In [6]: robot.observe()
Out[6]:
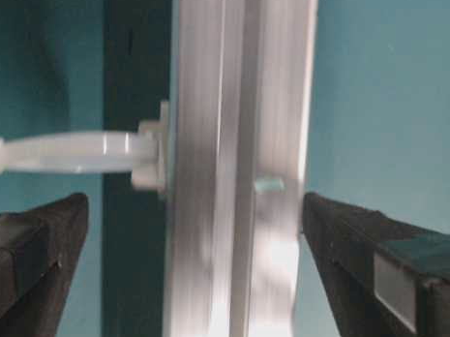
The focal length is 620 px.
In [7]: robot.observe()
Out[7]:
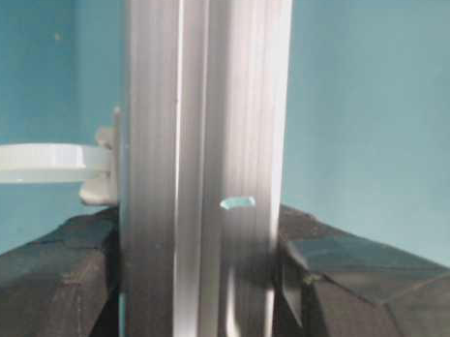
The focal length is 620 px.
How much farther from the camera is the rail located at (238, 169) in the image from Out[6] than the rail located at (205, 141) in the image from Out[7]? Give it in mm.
23
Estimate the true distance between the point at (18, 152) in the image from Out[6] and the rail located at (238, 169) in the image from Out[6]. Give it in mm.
52
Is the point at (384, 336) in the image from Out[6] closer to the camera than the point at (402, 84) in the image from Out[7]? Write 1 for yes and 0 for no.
1
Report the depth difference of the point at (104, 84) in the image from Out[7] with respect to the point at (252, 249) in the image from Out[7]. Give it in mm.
269
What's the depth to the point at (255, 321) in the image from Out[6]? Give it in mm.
140
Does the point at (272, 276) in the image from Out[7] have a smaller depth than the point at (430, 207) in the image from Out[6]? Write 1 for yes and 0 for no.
1
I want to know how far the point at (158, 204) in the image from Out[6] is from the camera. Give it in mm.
193
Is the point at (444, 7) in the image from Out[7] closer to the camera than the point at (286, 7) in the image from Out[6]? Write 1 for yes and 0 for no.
0
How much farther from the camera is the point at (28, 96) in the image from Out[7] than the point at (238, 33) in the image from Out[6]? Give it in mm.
253
